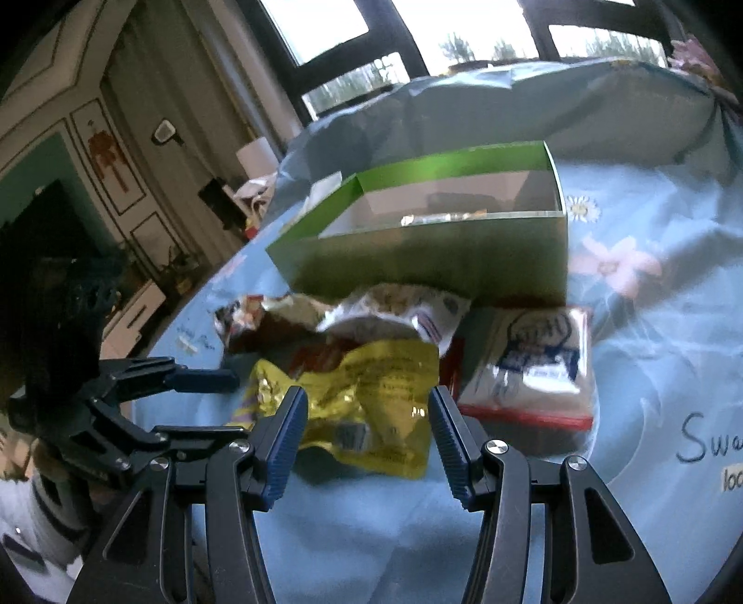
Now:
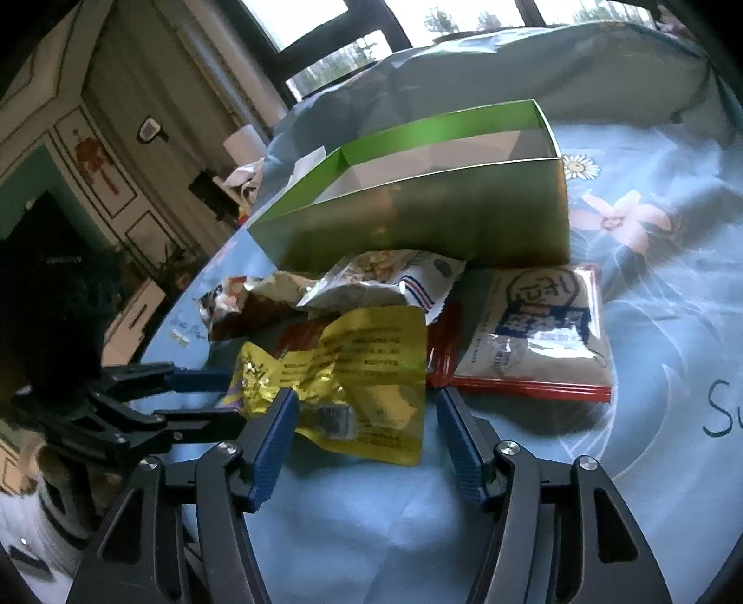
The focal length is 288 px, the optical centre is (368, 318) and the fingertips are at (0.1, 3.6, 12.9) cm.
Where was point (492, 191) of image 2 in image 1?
[498, 239]
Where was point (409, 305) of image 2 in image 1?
[423, 340]
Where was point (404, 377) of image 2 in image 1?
[416, 401]
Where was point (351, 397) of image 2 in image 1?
[368, 416]
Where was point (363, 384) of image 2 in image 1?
[380, 405]
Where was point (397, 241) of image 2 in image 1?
[408, 276]
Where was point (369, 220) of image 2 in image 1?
[382, 255]
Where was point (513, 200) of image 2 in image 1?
[518, 249]
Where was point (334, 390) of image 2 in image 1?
[354, 409]
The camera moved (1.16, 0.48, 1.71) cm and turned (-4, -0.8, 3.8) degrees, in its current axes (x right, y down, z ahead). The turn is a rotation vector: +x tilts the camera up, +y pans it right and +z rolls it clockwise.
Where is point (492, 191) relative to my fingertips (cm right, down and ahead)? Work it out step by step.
Same point in image 1: (498, 239)
Lens distortion: too large to triangulate
Depth by eye ≈ 13.3 cm
Right of the camera ≈ 6.7 cm
Down from the camera ≈ -6.8 cm
Offset = (right, down, depth) − fingertips = (6.7, -6.8, 13.3) − (0.1, 3.6, 12.9) = (6.6, -10.4, 0.4) cm
Would the fingertips close on that exact spot? no
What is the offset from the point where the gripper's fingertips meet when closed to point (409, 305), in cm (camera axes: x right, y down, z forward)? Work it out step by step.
Same point in image 1: (423, 340)
Lens distortion: small
Without the rotation = (423, 340) rotated by (4, 0.8, -3.8) degrees = (428, 316)
Parallax in x = 428 − 409 = 19 px
Pixels from centre = 428 − 368 = 60 px
Depth = (focal length × move right − pixels from centre × move ahead) / parallax = (288 × 1.16 − 60 × 1.71) / 19 = (334.08 − 102.6) / 19 = 231.48 / 19 = 12.2 cm
Right of the camera = (x − centre x) × depth / focal length = (409 − 368) × 12.2 / 288 = 1.7 cm
Down from the camera = (y − centre y) × depth / focal length = (305 − 318) × 12.2 / 288 = -0.6 cm
Offset = (right, down, depth) − fingertips = (1.7, -0.6, 12.2) − (0.1, 3.6, 12.9) = (1.6, -4.2, -0.7) cm
Would the fingertips close on that exact spot? no
